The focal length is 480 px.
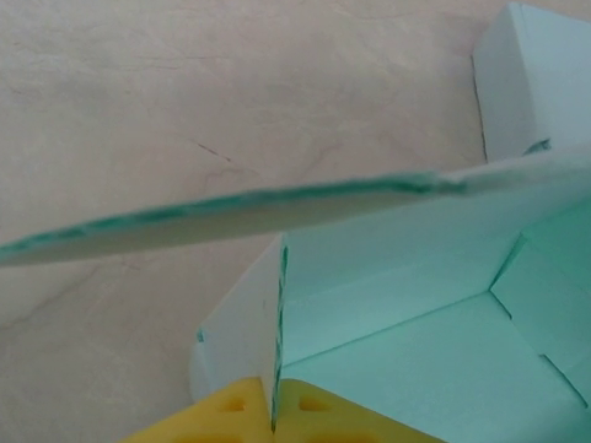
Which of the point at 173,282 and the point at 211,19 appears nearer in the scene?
the point at 173,282

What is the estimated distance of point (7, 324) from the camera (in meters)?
0.173

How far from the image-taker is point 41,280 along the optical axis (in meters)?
0.183

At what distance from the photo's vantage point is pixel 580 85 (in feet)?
0.856

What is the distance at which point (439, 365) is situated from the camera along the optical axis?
195 millimetres

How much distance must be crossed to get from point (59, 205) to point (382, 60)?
0.651 feet

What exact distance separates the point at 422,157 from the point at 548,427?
0.140m

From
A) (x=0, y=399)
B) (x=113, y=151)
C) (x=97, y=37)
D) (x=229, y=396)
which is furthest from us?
(x=97, y=37)

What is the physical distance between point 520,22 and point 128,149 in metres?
0.223

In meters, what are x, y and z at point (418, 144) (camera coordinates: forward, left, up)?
(0.268, -0.067, 0.042)

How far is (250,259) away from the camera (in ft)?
0.689

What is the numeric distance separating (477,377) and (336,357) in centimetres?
5.9

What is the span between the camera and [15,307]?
0.176 metres

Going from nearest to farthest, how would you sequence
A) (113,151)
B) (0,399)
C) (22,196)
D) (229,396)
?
(229,396), (0,399), (22,196), (113,151)

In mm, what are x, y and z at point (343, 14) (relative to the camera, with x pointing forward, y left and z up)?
(300, -29, 128)

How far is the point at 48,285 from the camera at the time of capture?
183 mm

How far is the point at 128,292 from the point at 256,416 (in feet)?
0.428

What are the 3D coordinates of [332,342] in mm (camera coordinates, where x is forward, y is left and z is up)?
(183, -14, -46)

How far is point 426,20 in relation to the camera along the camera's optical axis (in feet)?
1.046

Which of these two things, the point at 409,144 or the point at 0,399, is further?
the point at 409,144

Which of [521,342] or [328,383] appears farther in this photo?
[521,342]

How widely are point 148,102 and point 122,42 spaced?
4.1cm

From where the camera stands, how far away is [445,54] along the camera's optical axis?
30.8 centimetres
